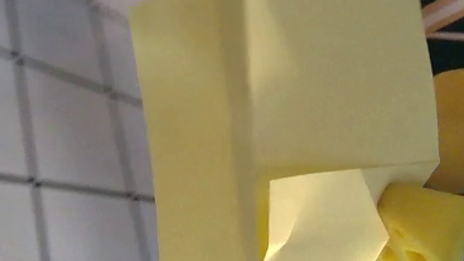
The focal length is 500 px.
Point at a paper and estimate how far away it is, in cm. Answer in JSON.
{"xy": [285, 78], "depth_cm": 19.7}
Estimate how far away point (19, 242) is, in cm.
30.6
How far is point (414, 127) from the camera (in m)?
0.22
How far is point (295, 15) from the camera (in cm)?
20.2
